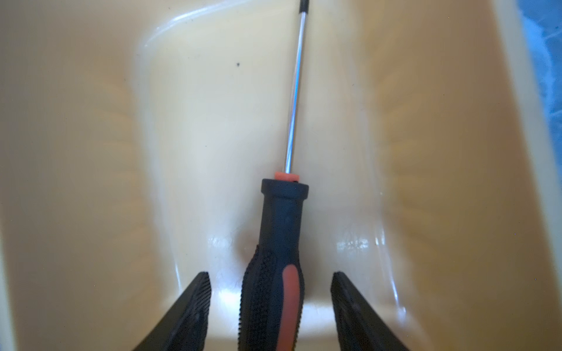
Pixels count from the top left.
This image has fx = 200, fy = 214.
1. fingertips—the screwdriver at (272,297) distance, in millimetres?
9mm.
